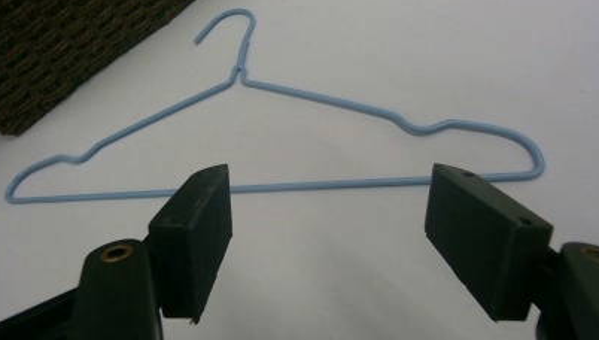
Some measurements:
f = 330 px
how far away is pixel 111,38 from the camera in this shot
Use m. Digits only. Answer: 0.315
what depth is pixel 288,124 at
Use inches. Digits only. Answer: 9.4
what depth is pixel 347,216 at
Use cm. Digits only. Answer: 19.6
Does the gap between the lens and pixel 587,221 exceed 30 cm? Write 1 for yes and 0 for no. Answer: 0
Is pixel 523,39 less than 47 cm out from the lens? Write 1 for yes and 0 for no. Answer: 1
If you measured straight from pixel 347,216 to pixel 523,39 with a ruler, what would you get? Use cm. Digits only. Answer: 17.7
